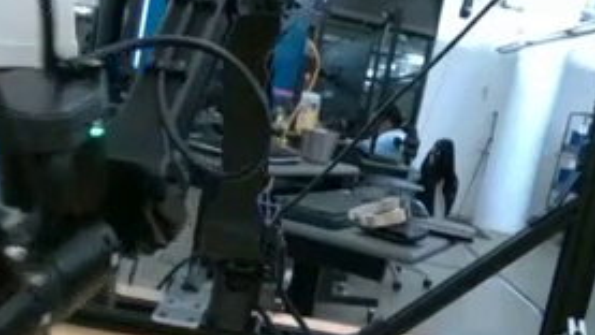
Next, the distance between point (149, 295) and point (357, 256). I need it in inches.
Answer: approx. 17.7 in
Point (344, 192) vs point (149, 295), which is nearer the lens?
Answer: point (149, 295)
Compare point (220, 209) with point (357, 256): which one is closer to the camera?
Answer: point (220, 209)
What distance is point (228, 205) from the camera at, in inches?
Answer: approx. 28.0 in
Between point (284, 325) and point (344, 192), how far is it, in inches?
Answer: approx. 27.5 in
